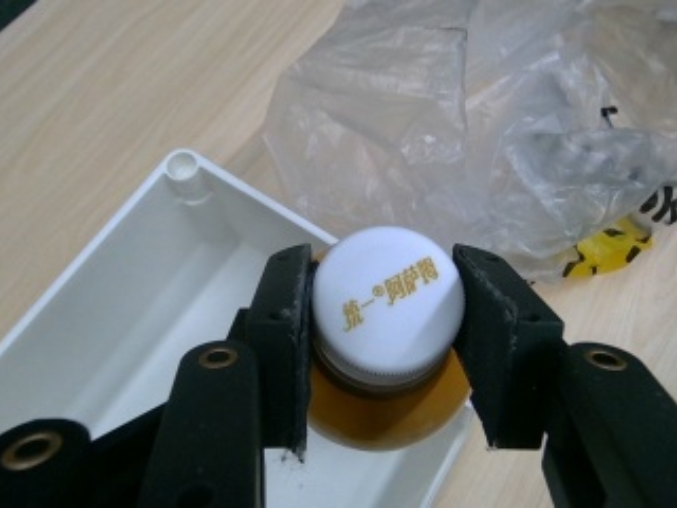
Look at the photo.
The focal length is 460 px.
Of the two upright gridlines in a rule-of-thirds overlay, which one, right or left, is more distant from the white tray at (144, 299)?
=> right
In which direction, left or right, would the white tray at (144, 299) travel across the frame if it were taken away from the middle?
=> left
